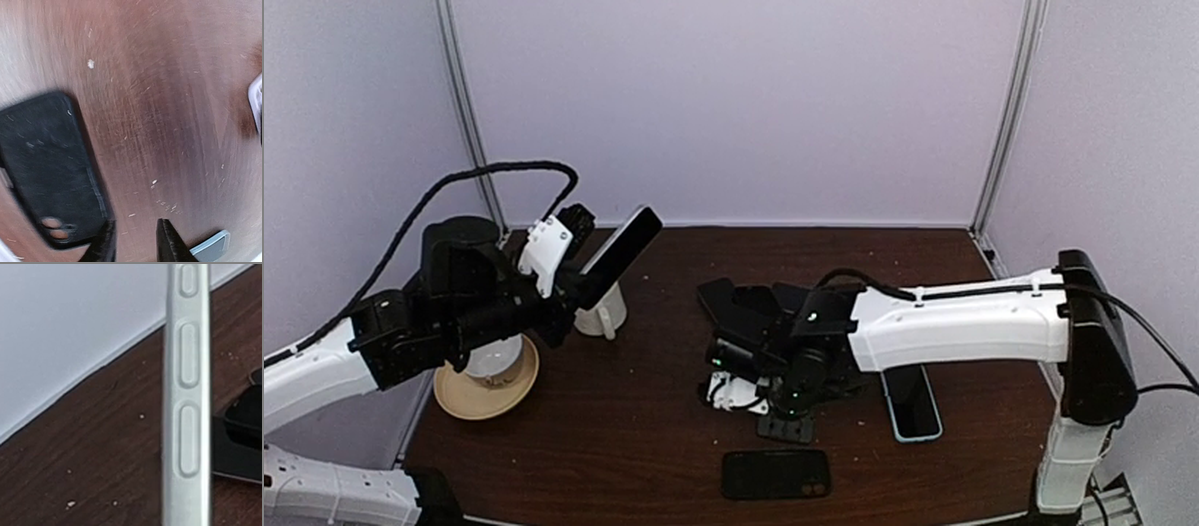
Question: Looking at this photo, what's the depth of the surface at (150, 265)? Use centimetres.
Answer: 64.7cm

Question: Of the two, the surface at (143, 417) and the phone at (185, 444), which one is farther back?
Answer: the surface at (143, 417)

Question: How far away from the viewer does the surface at (77, 454) sit? Use centimetres.
Answer: 53.3cm

Question: Compute the norm of the vector from the surface at (150, 265) to the phone at (185, 444). Use centimetres.
Answer: 61.4cm

